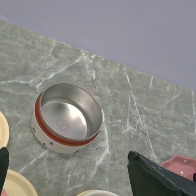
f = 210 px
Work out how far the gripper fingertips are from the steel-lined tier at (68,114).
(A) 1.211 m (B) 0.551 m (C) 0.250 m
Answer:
(C)
